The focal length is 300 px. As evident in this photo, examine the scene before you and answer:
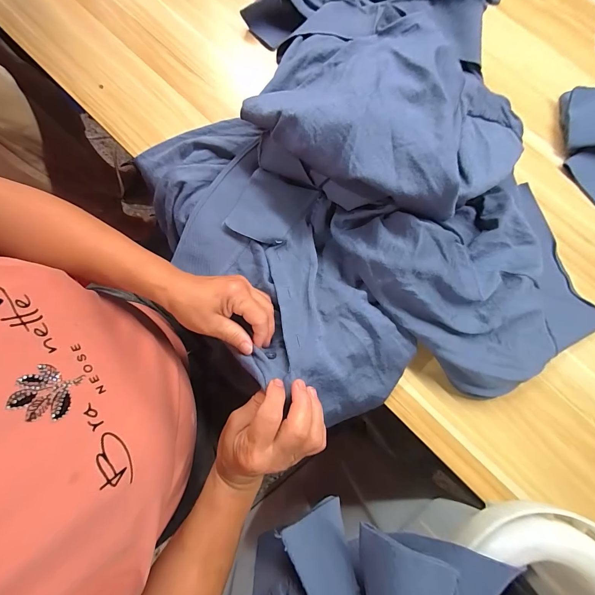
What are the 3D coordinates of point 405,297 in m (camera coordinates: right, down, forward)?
(0.112, -0.002, 0.320)

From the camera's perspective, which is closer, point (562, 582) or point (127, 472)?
point (127, 472)

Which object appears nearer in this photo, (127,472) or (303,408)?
(127,472)

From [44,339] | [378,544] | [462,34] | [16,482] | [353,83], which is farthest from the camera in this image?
[462,34]

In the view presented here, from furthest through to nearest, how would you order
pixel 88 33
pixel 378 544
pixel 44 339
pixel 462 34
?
pixel 88 33 → pixel 462 34 → pixel 378 544 → pixel 44 339

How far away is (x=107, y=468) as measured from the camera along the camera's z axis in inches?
7.95

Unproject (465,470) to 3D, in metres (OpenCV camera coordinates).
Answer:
(0.185, 0.190, 0.355)

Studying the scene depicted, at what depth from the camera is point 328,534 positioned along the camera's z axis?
0.29 meters

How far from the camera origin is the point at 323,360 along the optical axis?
314 millimetres

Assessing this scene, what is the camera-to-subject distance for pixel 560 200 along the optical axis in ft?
1.34

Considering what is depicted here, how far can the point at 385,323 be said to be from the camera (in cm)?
33.7

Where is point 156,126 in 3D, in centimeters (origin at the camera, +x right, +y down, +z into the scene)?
(-19.5, -23.6, 39.5)

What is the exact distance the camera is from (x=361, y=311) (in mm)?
327

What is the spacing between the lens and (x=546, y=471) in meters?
0.36

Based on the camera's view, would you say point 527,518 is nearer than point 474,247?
Yes

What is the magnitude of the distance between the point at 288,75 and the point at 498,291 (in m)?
0.35

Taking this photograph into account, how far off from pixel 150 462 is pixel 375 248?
0.27 metres

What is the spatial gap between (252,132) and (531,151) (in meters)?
0.38

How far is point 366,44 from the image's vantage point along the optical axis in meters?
0.32

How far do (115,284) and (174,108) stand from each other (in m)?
0.27

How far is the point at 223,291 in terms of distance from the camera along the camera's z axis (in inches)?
11.31

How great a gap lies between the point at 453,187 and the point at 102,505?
14.24 inches

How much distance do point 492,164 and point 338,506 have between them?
0.39 metres
